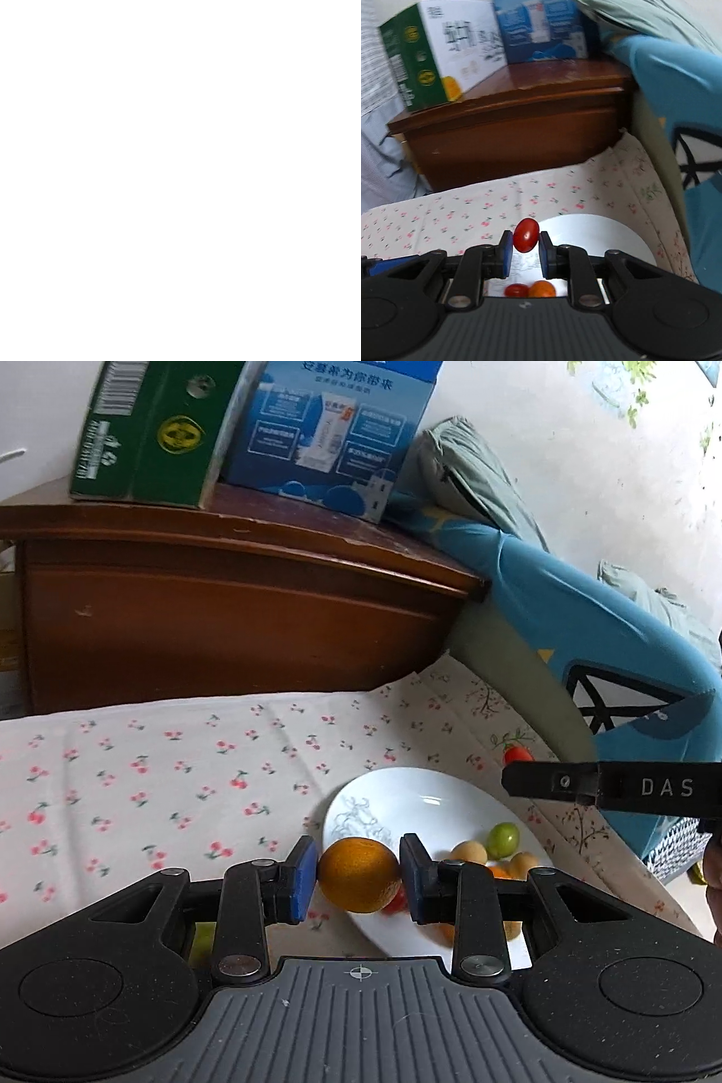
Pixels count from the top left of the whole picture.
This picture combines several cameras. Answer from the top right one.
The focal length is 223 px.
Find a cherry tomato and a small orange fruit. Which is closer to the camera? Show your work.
Cherry tomato: at (525, 235), depth ≈ 14.1 cm
Small orange fruit: at (542, 288), depth ≈ 22.5 cm
Compare the depths: 14.1 < 22.5
Closer to the camera: cherry tomato
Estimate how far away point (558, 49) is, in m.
0.467
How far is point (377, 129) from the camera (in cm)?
56.4
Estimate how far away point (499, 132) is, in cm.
40.3
